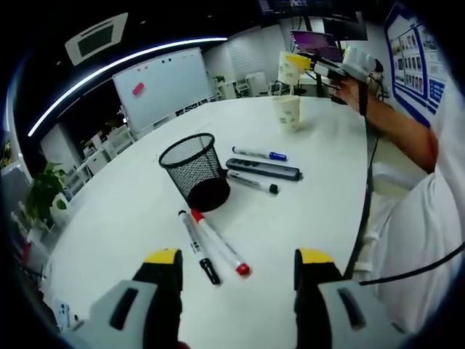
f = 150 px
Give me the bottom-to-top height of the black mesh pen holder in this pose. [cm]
9.7

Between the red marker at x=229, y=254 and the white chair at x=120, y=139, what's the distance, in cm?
346.2

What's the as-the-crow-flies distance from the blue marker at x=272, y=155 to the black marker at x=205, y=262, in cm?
22.8

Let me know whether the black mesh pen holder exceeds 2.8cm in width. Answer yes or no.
Yes.

